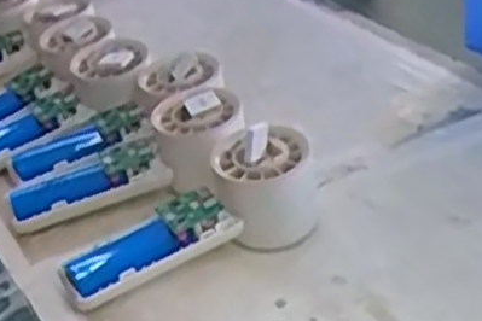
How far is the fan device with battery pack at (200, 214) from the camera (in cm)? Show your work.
Opposite edges: (61, 265), (314, 184)
True size ≈ 15.1 cm
Apparent size = sqrt((314 - 61)^2 + (265 - 184)^2) = 266 px
Focal length ≈ 910 px
Distance from the camera = focal length * true size / apparent size = 910 * 15.1 / 266 = 51.7 cm
